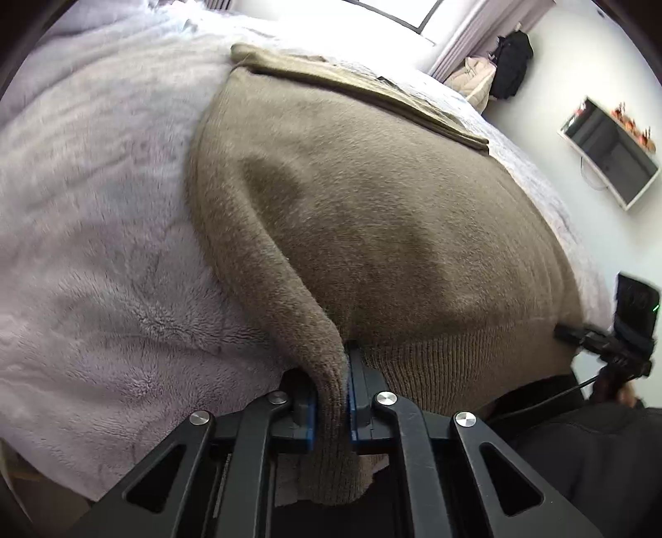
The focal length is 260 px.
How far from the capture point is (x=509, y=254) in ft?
0.56

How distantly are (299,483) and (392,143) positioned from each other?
9.05 inches

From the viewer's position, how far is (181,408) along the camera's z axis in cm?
8.5

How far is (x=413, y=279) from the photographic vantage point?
0.12 metres

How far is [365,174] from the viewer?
142mm

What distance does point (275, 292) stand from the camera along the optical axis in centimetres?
9.6

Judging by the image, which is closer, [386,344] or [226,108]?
[386,344]

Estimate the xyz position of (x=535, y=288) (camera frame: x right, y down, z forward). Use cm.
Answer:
(17.2, 0.5, 16.7)

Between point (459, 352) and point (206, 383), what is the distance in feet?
0.41

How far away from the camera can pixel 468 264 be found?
142 mm

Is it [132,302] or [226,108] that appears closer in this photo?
[132,302]

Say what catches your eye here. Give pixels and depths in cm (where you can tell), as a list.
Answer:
- wall shelf (612, 166)
- brown knit sweater (372, 215): 12.8 cm
- pale lilac fleece blanket (91, 232)
- flat band (372, 93)

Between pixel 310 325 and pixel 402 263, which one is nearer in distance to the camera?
pixel 310 325

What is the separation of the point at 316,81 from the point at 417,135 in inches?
4.78

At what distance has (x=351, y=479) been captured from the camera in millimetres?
85

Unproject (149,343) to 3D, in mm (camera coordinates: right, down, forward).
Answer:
(-78, 26, 88)

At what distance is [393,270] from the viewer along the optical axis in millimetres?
120

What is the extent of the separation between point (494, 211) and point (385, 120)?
135mm
